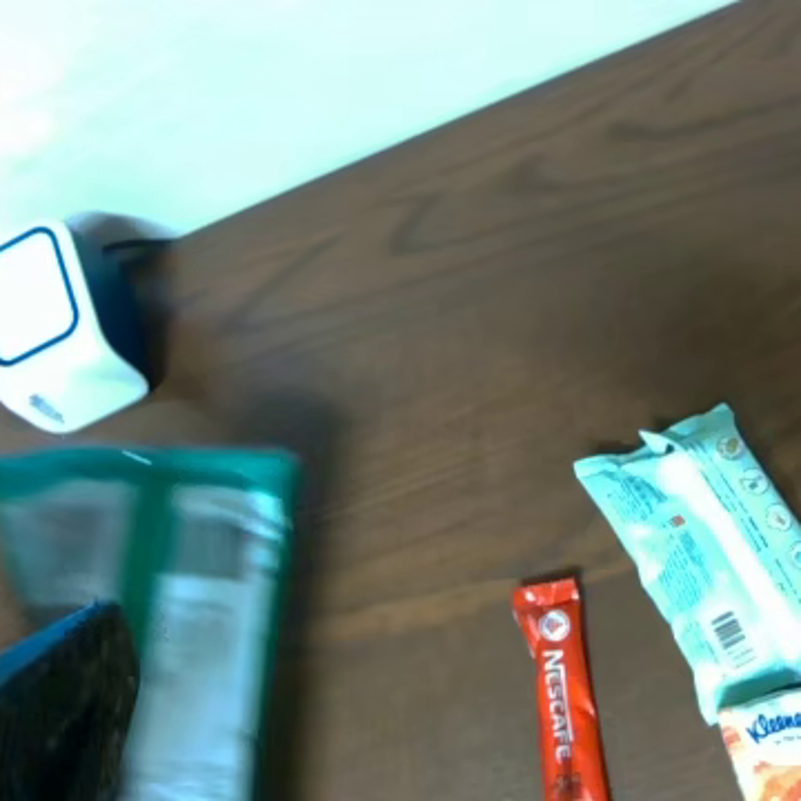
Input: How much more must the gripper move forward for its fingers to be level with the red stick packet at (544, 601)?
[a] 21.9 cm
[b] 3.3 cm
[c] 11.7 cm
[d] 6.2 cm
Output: [a] 21.9 cm
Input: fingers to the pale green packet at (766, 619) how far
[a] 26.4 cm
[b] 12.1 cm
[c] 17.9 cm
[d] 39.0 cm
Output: [a] 26.4 cm
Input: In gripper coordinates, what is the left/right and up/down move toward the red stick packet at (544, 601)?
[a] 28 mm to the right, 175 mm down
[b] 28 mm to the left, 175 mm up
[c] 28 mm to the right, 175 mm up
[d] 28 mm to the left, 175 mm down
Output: [a] 28 mm to the right, 175 mm down
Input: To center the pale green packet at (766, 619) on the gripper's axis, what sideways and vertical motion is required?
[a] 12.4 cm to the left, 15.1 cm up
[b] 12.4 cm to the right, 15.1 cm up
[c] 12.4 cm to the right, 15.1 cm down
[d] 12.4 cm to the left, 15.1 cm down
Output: [c] 12.4 cm to the right, 15.1 cm down
